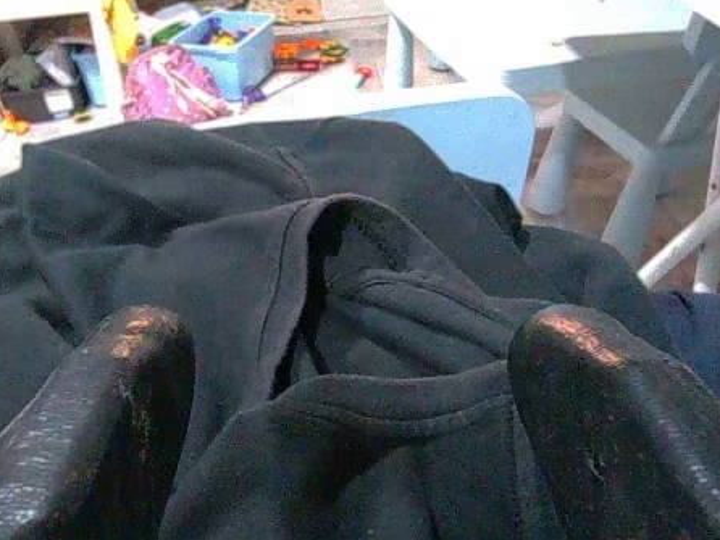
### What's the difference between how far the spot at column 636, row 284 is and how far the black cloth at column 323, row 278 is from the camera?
5.4 cm.

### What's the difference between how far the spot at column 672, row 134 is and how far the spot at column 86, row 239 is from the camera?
64.3 cm.

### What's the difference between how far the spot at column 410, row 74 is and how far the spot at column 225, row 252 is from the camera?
104.0 cm.

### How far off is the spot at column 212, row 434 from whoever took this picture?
18.7 cm.

